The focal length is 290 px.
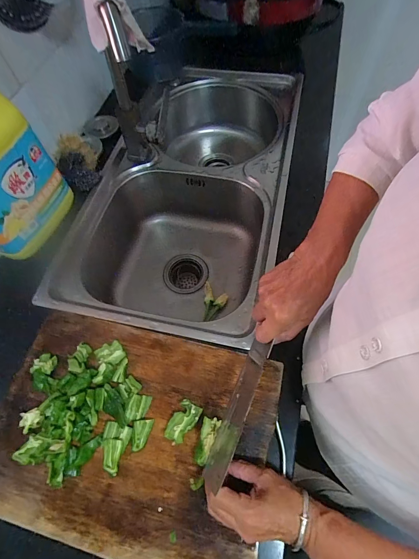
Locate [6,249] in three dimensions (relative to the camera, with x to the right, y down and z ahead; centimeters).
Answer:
(-34.3, -5.1, 49.6)

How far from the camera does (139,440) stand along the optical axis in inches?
15.12

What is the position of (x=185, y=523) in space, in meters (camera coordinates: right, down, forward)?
(-0.029, 0.289, 0.348)

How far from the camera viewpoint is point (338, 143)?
3.617 ft

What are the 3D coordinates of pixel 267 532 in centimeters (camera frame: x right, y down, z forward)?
(5.9, 25.5, 29.6)

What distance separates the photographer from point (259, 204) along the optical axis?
2.144 feet

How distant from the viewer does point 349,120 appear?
1065mm

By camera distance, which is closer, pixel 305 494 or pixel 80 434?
pixel 305 494

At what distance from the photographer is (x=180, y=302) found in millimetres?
688

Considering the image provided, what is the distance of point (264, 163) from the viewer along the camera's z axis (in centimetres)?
64.3

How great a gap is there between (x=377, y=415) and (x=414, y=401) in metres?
0.053

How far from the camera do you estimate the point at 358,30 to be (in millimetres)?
871

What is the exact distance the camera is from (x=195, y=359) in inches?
17.04

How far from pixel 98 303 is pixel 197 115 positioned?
646mm

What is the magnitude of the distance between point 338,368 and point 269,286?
113 mm

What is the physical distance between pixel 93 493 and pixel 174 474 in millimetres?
103

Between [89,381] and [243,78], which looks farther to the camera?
[243,78]

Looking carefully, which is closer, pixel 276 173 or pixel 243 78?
pixel 276 173

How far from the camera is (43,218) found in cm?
52.7

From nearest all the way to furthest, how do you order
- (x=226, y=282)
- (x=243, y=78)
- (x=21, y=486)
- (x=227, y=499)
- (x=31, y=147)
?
(x=227, y=499) < (x=21, y=486) < (x=31, y=147) < (x=226, y=282) < (x=243, y=78)

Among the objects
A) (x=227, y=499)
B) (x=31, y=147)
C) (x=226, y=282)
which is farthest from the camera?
(x=226, y=282)

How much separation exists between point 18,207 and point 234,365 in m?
0.427

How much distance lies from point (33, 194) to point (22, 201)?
0.078 feet
